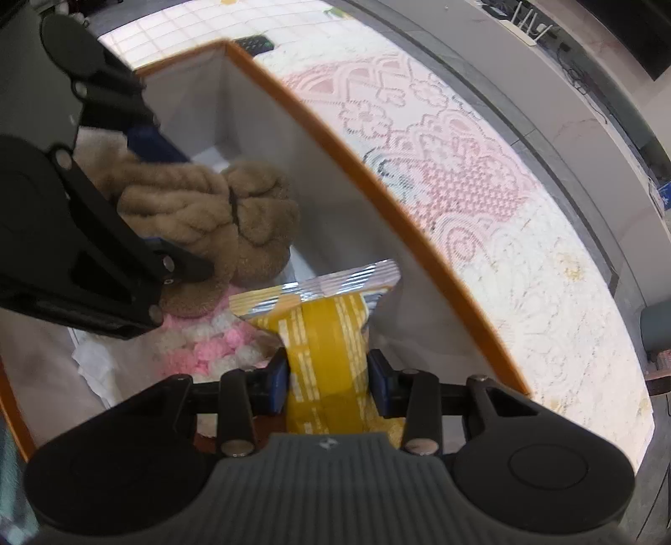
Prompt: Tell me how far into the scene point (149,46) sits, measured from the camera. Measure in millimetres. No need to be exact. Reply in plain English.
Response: Point (149,46) has a depth from the camera of 289 millimeters.

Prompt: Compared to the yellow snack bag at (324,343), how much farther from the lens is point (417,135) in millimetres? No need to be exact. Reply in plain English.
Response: How much farther point (417,135) is than the yellow snack bag at (324,343) from the camera: 201 millimeters.

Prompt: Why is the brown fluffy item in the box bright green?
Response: It isn't green; the fluffy item is brown.

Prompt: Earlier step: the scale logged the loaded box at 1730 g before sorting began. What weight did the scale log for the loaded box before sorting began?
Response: The scale logged the loaded box at 1730 g.

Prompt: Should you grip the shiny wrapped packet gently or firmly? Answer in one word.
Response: Gently

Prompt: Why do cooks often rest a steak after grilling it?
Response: So it keeps its juices

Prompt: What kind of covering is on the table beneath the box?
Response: A white cloth with pink lacy patterns

